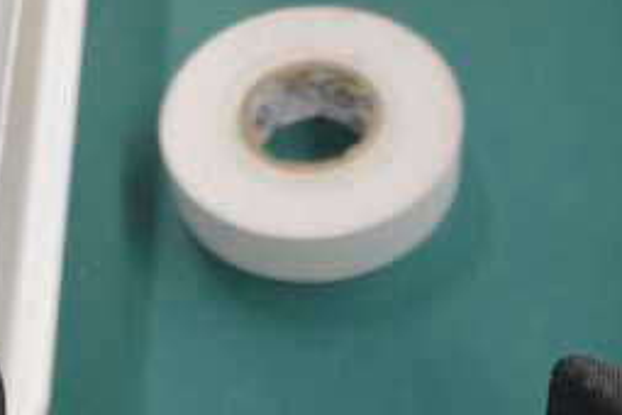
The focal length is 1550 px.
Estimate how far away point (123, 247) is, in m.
0.394
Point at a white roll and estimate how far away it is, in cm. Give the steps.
Position in the image: (337, 218)
Endpoints: (162, 145), (459, 145)
Span in pixels = 459 − 162 = 297 px
Real span ≈ 7.4 cm
Depth = focal length × real span ÷ span in pixels = 1550 × 7.4 ÷ 297 = 38.6 cm
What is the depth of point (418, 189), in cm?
37.3
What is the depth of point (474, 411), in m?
0.361
